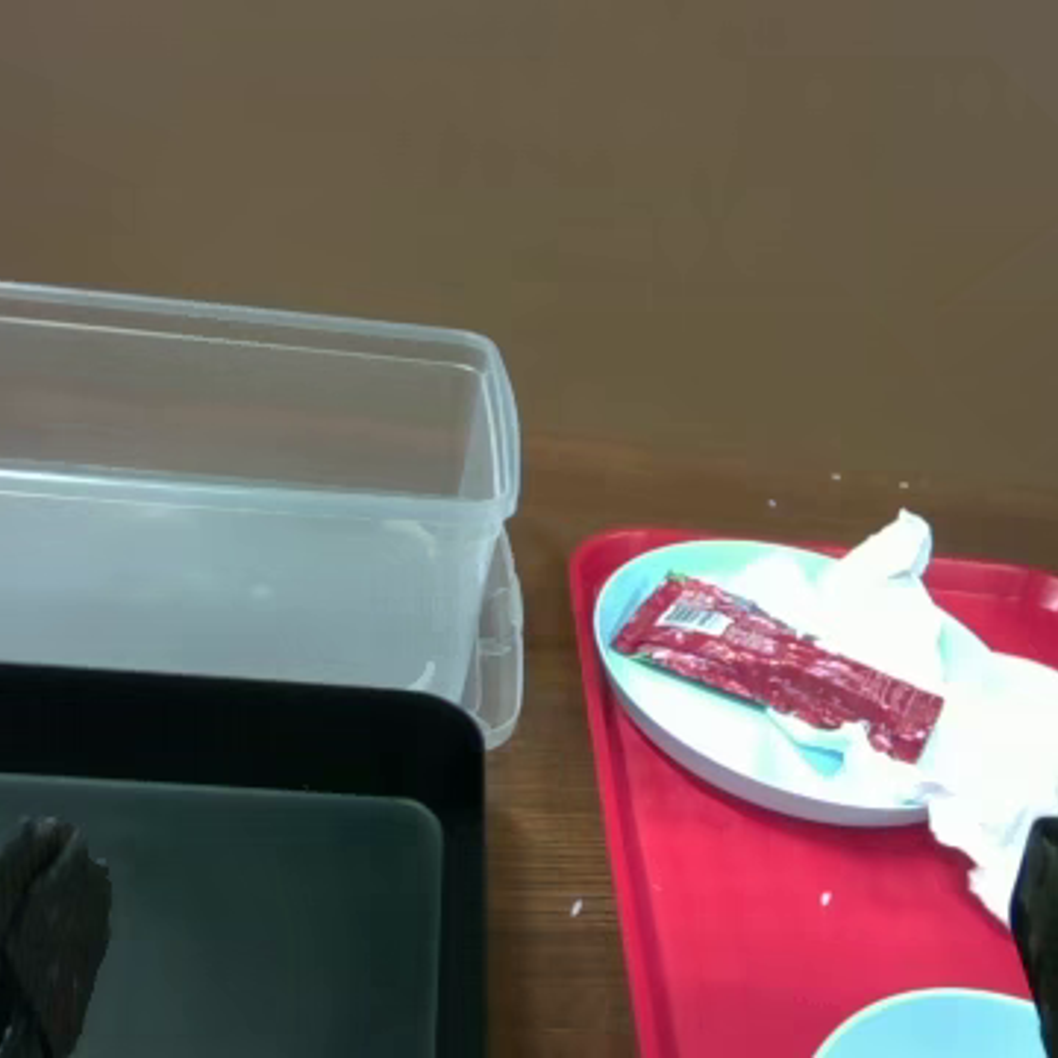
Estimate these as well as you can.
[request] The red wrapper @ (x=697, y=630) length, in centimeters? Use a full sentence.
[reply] The overall length of the red wrapper @ (x=697, y=630) works out to 13.3 cm.
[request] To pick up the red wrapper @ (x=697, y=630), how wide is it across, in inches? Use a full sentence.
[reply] Measured across, the red wrapper @ (x=697, y=630) comes to 1.4 in.
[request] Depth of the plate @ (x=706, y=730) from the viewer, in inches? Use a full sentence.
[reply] The camera sees the plate @ (x=706, y=730) at a depth of 15.1 in.
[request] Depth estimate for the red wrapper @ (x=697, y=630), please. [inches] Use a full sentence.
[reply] Looking through the camera, the red wrapper @ (x=697, y=630) is about 16.3 in away.
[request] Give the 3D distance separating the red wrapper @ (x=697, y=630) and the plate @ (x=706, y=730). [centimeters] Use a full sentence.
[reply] The Euclidean distance from the red wrapper @ (x=697, y=630) to the plate @ (x=706, y=730) measures 4.8 cm.
